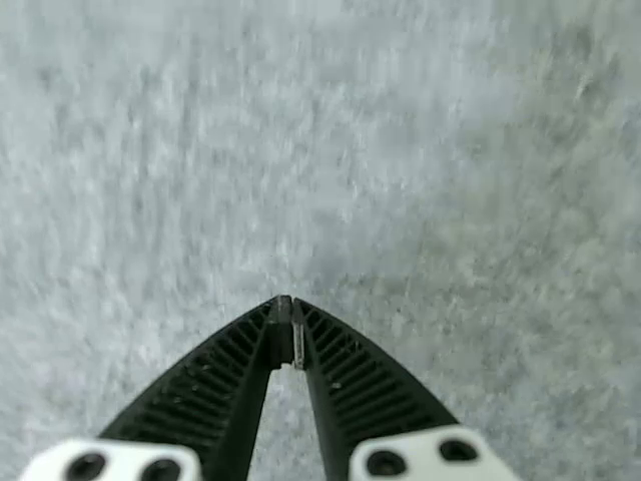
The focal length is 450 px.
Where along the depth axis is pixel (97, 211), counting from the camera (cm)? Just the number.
14.7
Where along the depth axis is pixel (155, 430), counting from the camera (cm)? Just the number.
8.0
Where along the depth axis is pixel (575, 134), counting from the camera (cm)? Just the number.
14.1
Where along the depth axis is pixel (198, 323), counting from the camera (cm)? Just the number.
14.8
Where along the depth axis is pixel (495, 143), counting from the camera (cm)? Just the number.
14.2
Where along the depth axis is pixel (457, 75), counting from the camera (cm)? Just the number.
14.2
